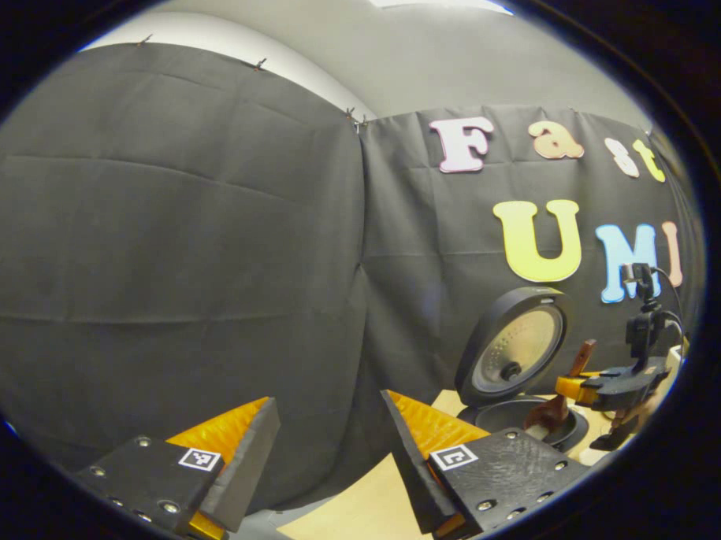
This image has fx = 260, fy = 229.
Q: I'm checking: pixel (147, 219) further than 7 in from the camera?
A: Yep.
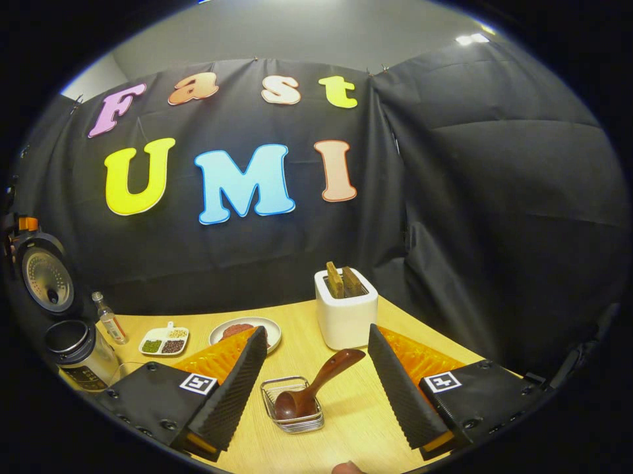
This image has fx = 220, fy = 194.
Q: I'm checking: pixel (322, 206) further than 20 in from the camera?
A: Yep.
